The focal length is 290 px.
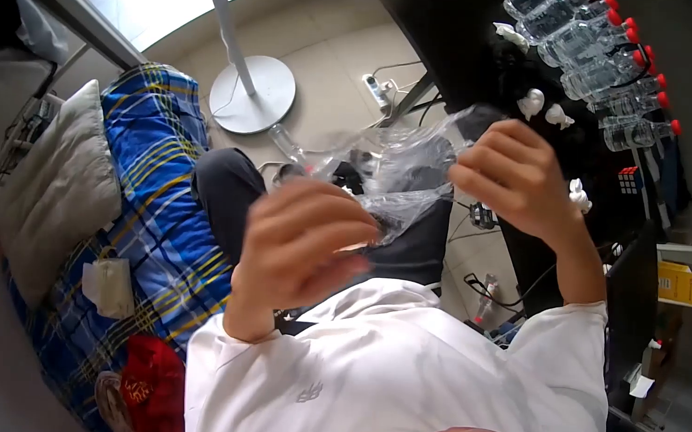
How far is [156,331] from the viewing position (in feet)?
1.82

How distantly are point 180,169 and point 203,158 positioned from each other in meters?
0.12

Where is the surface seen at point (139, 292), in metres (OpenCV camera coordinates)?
(-0.525, 0.175, 0.566)

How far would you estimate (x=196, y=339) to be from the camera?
1.128 ft

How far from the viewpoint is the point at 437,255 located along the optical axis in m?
0.60

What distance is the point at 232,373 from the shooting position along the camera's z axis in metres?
0.27

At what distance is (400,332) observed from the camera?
0.44 metres

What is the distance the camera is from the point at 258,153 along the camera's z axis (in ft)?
3.52

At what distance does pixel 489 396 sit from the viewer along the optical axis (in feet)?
0.80

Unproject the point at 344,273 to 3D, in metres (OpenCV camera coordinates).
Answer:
(-0.001, 0.040, 0.197)

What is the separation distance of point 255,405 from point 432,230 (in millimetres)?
480

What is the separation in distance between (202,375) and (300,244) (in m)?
0.26

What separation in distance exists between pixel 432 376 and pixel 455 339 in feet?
0.37

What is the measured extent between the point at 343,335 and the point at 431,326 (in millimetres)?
152

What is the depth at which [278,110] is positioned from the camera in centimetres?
106.8

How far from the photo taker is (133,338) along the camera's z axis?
1.762 feet

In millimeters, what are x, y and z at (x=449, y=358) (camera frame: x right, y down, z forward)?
(149, 203, 357)
